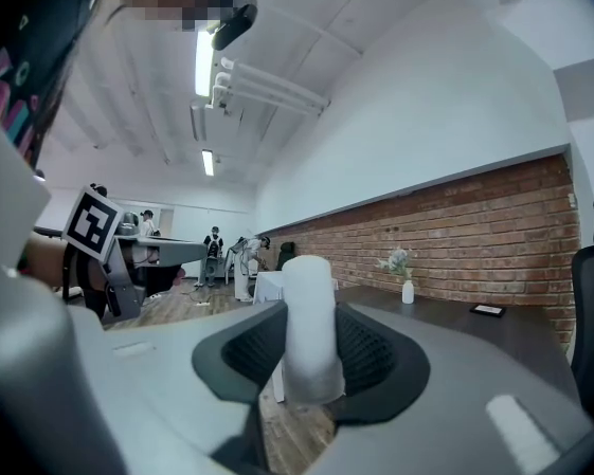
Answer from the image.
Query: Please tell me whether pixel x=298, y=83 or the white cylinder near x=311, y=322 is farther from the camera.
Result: pixel x=298, y=83
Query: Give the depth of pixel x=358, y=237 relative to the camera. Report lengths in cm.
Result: 128.0 cm
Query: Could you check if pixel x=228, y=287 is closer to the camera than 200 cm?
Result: no
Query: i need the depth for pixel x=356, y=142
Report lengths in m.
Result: 1.125 m
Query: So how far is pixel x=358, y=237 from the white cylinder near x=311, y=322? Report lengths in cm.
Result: 128.4 cm
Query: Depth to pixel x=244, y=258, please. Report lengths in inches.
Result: 106.0 in
